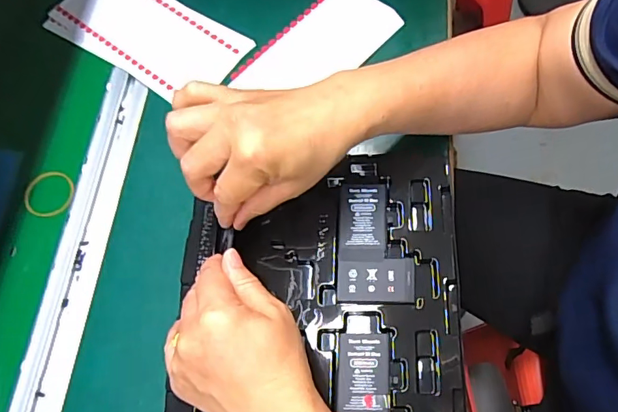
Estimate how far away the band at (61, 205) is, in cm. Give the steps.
Endpoints: (23, 193), (74, 193)
Physical size ≈ 4.7 cm
Size in pixels = 74 − 23 = 51 px
Focal length ≈ 470 px
Depth = focal length × physical size / size in pixels = 470 × 4.7 / 51 = 43.3 cm
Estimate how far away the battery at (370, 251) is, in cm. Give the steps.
Endpoints: (375, 184), (375, 303)
Physical size ≈ 9.8 cm
Size in pixels = 303 − 184 = 119 px
Depth = focal length × physical size / size in pixels = 470 × 9.8 / 119 = 38.7 cm
